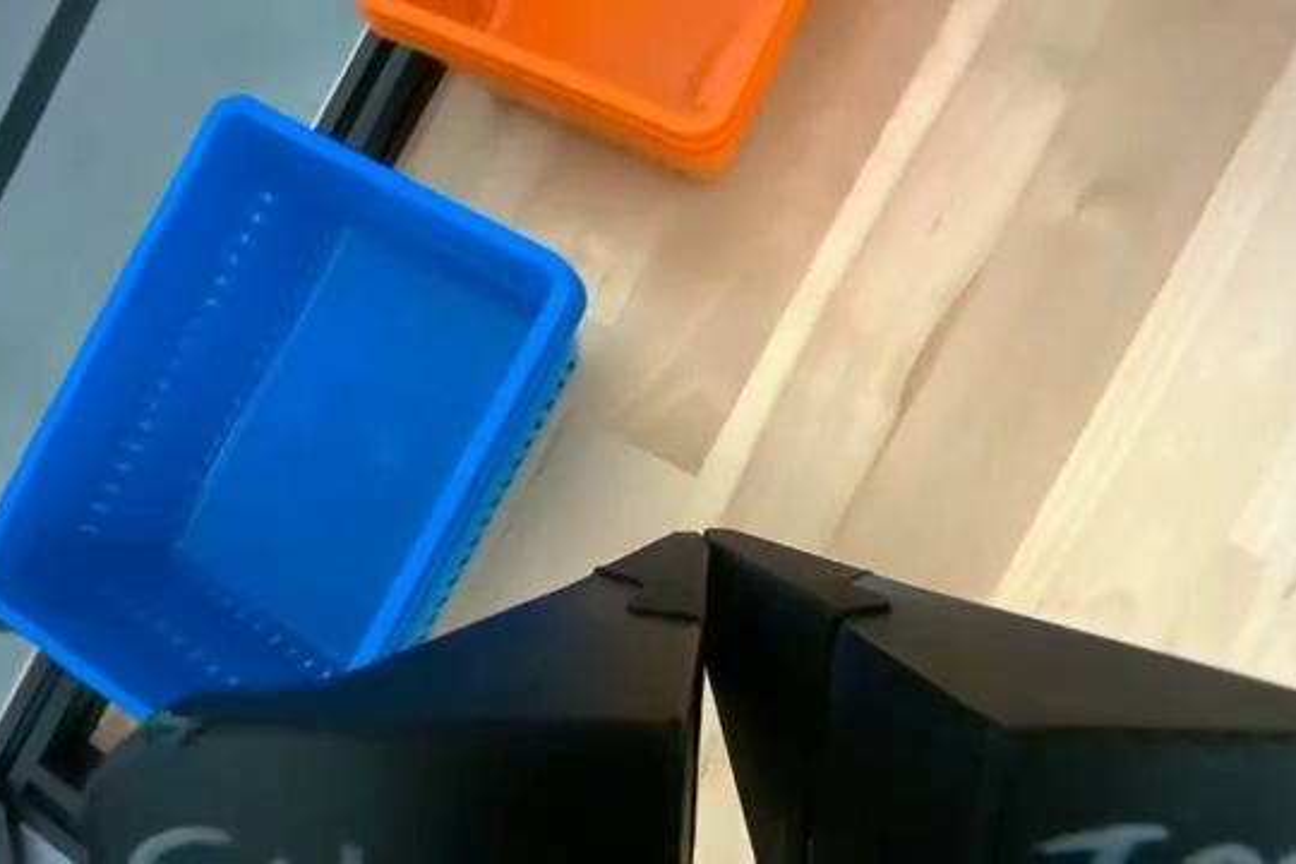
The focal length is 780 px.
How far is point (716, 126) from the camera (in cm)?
18.8
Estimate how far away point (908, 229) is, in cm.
24.4
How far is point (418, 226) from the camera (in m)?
0.22
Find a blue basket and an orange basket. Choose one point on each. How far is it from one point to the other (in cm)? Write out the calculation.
Blue basket: at (318, 380), depth ≈ 27.4 cm
Orange basket: at (649, 68), depth ≈ 26.0 cm
Offset in the image plane ≈ 15.6 cm
Depth offset = 27.4 − 26.0 = 1.4 cm
Distance = √(offset in the image plane² + depth offset²) = √(15.6² + 1.4²) = 15.7 cm
